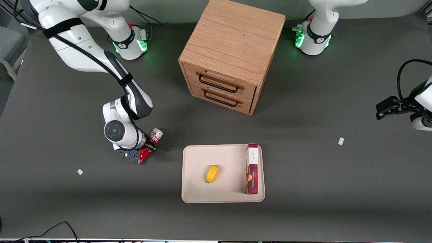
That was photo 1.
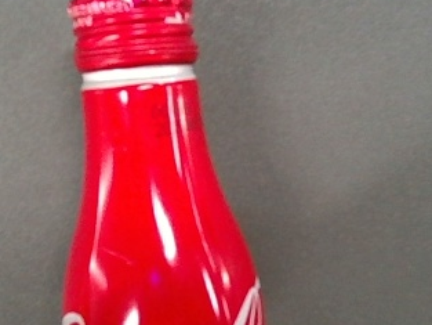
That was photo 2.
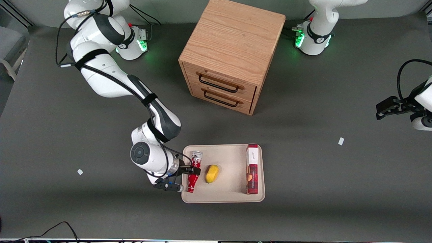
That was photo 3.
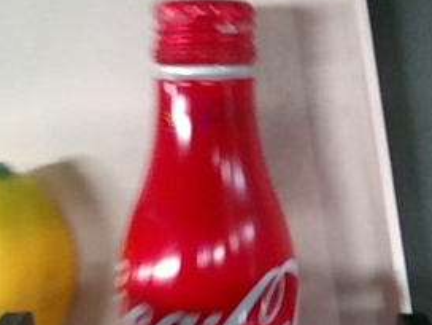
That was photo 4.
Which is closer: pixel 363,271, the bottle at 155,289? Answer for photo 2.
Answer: the bottle at 155,289
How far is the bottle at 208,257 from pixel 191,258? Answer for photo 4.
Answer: 0.2 inches
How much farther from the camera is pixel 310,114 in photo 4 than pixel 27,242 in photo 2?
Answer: 2.2 inches
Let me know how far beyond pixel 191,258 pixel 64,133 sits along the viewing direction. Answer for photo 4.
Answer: 2.9 inches
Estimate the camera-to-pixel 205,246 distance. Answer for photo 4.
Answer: 6.5 inches
